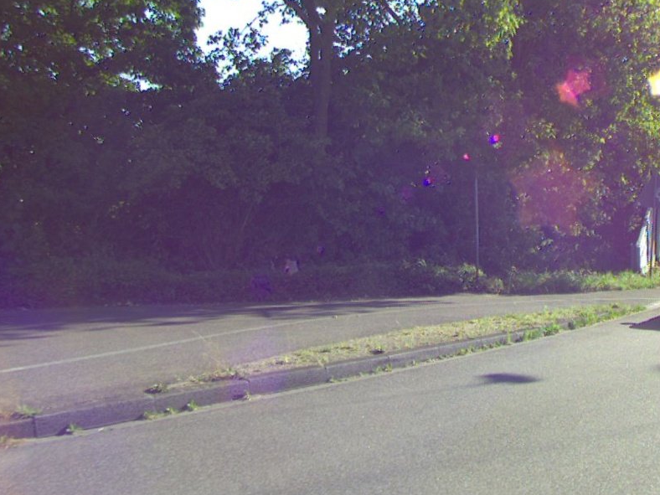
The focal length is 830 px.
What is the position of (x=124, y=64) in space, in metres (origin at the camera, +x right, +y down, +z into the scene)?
(-6.47, -5.56, 26.16)

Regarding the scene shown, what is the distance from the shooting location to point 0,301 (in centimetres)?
1413

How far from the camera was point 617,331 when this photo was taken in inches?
470

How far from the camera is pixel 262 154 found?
1641 cm

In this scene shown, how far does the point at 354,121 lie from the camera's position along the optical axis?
71.8 ft

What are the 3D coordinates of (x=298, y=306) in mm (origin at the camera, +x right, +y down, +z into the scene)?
(-529, 972, 14295)

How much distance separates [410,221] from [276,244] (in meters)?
3.60

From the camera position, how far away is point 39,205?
1600 cm

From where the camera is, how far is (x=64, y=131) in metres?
16.1

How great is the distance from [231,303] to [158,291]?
1.40 metres

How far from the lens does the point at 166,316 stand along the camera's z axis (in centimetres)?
1252

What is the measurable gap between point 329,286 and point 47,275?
18.0 feet

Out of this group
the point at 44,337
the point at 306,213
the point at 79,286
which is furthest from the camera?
the point at 306,213

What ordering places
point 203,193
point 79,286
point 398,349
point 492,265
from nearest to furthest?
point 398,349, point 79,286, point 203,193, point 492,265

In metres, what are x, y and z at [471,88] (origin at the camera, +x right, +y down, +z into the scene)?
(3.48, -3.78, 20.29)

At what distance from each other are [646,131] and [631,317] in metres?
14.9

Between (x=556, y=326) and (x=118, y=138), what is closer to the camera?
(x=556, y=326)

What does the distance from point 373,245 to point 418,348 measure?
9843mm

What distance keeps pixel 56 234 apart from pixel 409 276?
289 inches

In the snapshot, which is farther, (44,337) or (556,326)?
(556,326)

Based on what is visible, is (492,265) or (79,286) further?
(492,265)

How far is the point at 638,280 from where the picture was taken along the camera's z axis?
21.8m

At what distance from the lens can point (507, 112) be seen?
23.3 meters
